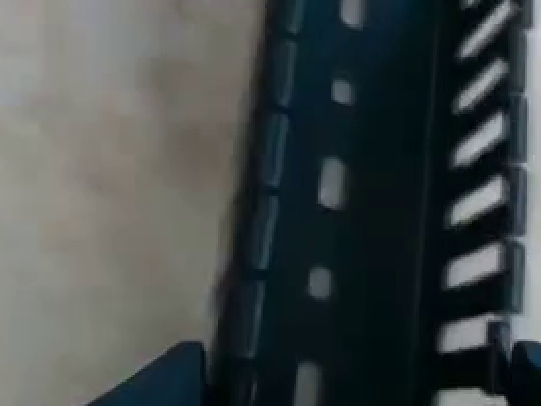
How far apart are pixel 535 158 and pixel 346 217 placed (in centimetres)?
6.0

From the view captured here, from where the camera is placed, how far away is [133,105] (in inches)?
6.26

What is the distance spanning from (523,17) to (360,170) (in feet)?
0.157

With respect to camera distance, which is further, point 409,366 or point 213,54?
point 213,54

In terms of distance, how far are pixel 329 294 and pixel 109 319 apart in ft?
0.158

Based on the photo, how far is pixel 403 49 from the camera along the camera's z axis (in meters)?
0.167

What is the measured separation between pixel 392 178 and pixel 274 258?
0.035 meters

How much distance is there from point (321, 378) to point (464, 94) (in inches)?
2.95

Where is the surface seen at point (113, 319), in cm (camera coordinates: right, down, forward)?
(-3.4, 2.5, 14.4)

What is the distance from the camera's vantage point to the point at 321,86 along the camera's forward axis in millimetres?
161

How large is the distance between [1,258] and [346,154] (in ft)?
0.262

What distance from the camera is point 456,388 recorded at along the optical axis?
13.0 cm

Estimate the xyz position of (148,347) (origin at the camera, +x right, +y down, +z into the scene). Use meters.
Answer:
(-0.027, 0.032, 0.143)

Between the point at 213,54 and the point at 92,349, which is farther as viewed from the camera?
the point at 213,54

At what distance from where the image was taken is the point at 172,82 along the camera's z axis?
16.3 centimetres

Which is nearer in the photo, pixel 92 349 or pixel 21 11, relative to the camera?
pixel 92 349

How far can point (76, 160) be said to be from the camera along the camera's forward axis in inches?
6.02

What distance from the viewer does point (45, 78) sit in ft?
0.516

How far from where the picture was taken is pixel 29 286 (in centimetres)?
14.3

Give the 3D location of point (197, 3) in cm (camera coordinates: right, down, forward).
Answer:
(-1.8, -4.9, 17.0)

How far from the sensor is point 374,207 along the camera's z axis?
153 mm
